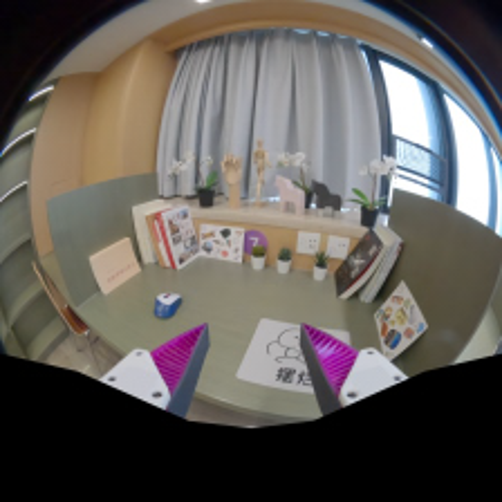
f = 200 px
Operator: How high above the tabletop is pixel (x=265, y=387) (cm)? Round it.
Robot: Its height is 0 cm.
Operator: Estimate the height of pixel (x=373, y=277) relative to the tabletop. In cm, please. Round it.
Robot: It's 10 cm up.
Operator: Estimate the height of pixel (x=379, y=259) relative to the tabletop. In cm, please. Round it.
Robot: It's 17 cm up.
